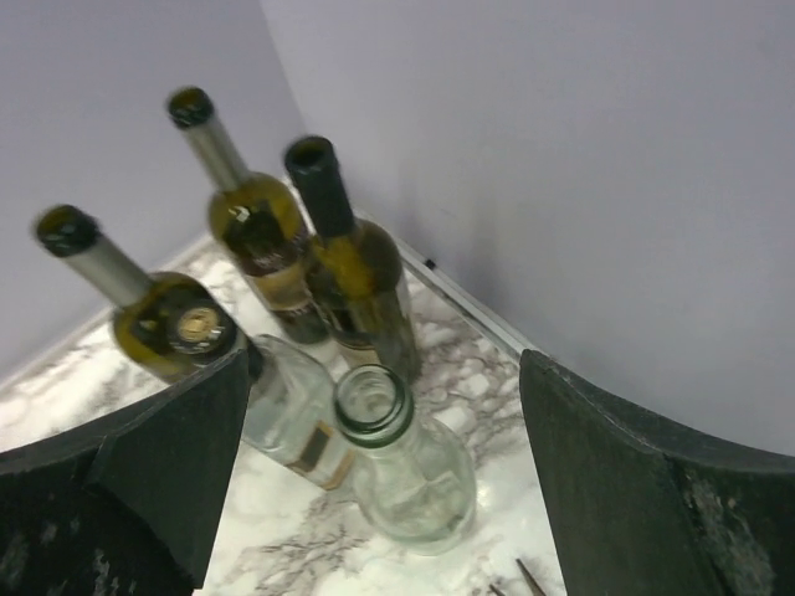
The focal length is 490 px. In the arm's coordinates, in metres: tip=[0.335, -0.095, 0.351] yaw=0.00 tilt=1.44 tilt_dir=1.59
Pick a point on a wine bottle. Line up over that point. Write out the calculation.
Wine bottle: pixel (142, 297)
Going straight down, the gripper lands at: (403, 412)
Error right in the picture ≈ -0.180 m
Error up in the picture ≈ 0.111 m
Picture right, in the arm's axes = (cos(yaw), sin(yaw)) = (cos(0.00), sin(0.00)) = (1.000, 0.000)
Picture up, in the arm's axes = (-sin(yaw), cos(yaw)) = (0.000, 1.000)
Move = error right * picture right + error up * picture up = -0.180 * (1.000, 0.000) + 0.111 * (0.000, 1.000) = (-0.180, 0.111) m
New position = tip + move = (0.335, -0.095) + (-0.180, 0.111) = (0.155, 0.016) m
Length of the move = sqrt((-0.180)^2 + 0.111^2) = 0.211 m
Lined up before moving (within 0.02 m)? 0.211 >= 0.02, so no
